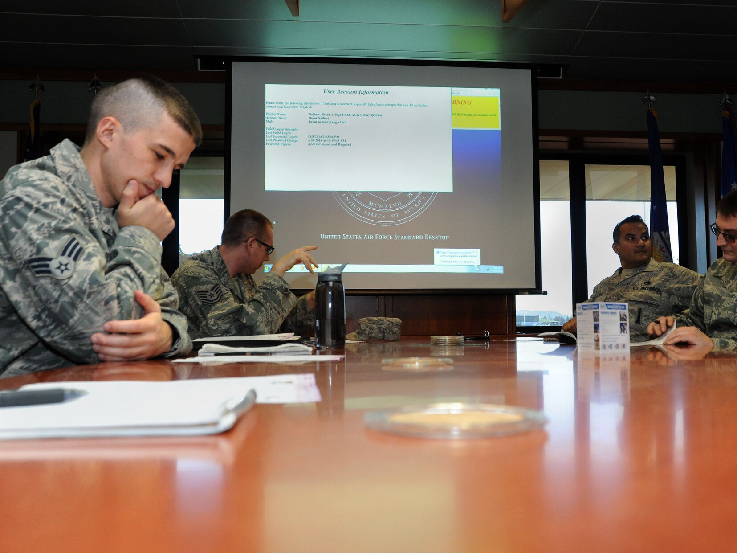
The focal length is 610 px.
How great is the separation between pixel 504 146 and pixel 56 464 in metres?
3.68

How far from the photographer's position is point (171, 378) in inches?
28.8

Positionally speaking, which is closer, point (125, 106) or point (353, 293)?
point (125, 106)

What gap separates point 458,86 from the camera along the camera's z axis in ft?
12.2

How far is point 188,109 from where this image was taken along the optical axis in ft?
4.89

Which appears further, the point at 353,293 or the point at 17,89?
the point at 17,89

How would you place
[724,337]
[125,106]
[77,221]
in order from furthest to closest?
[724,337] > [125,106] > [77,221]

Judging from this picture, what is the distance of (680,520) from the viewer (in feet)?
0.66

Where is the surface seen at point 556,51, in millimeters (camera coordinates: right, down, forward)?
(1281, -1530, 4079)

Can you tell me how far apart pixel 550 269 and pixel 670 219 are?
3.61 ft

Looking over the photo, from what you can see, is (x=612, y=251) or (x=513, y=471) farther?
(x=612, y=251)

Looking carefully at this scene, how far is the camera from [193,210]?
509cm

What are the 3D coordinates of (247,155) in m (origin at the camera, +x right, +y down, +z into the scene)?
(-0.72, -0.72, 3.64)

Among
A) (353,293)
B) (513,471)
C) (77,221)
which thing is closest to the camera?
(513,471)

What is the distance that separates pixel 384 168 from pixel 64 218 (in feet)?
8.92

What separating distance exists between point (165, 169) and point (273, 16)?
2.57 meters

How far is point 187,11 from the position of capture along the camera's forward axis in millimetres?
3624

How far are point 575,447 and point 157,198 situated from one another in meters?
1.26

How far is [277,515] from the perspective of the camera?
213 millimetres

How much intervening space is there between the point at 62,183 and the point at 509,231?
291cm

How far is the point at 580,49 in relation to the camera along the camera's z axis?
159 inches

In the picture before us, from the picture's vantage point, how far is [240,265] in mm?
2832

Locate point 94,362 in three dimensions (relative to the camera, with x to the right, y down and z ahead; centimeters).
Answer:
(-51, 16, 115)
